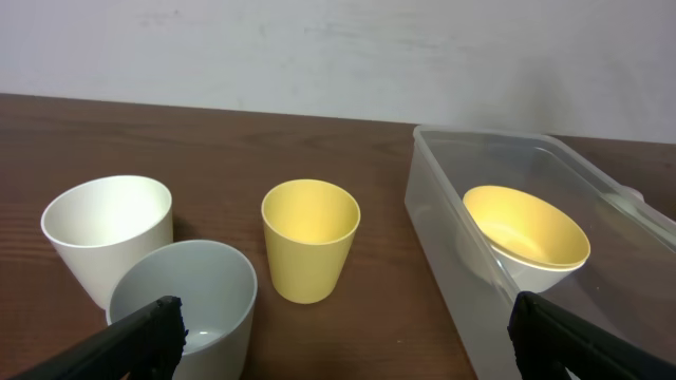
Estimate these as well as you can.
[request] can u tell if the container at x=618, y=291 is left or right of gripper
[reply] Right.
[request] How far in front of the tool tip does the white cup at x=107, y=220 sit along the approach axis, ignoring sideways offset?
[reply] 157 mm.
[request] Left or right of the claw is the yellow cup at x=308, y=207?
[reply] Left.
